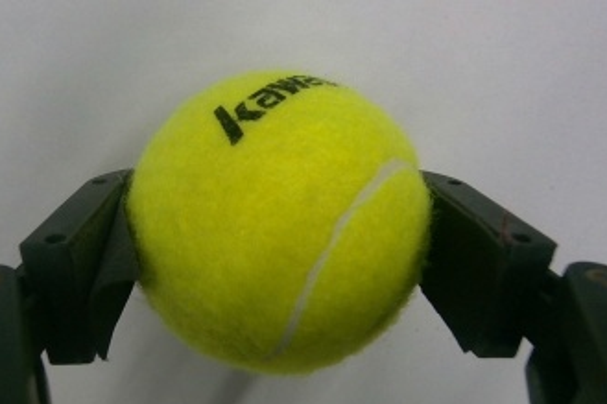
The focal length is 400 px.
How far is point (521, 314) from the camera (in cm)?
7.4
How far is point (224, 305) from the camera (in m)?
0.07
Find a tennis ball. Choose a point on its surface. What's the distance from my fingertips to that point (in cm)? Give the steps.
Where the fingertips would meet: pixel (272, 204), depth: about 10.8 cm
Tennis ball: pixel (277, 205), depth: about 6.0 cm
Forward = object depth - fingertip depth = 6.0 - 10.8 = -4.8 cm
Right of the fingertips: about -0.1 cm
Down from the fingertips: about 0.2 cm
Total distance = sqrt(forward^2 + right^2 + down^2) = sqrt((-4.8)^2 + (-0.1)^2 + 0.2^2) = 4.8 cm
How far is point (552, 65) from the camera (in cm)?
13.4
